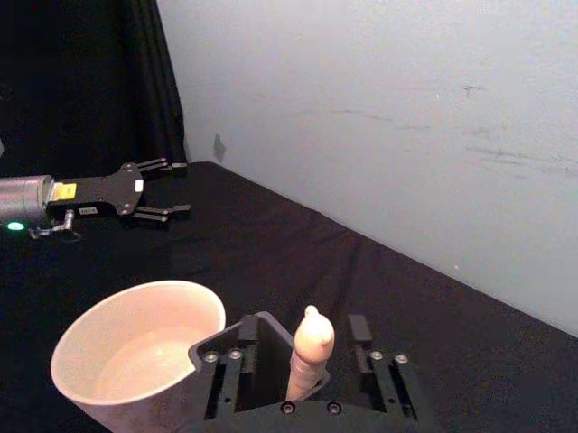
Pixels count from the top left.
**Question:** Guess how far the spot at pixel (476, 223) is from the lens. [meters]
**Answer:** Estimated at 0.391 meters.

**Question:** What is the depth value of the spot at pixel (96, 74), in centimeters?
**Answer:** The spot at pixel (96, 74) sits about 86.5 centimeters away.

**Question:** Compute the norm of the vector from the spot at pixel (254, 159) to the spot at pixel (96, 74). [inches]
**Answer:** 18.7 inches or so.

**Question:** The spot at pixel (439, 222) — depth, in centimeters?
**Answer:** Roughly 43.0 centimeters.

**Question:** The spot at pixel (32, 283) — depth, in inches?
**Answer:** About 18.6 inches from the camera.

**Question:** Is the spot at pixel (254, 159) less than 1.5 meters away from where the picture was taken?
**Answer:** yes

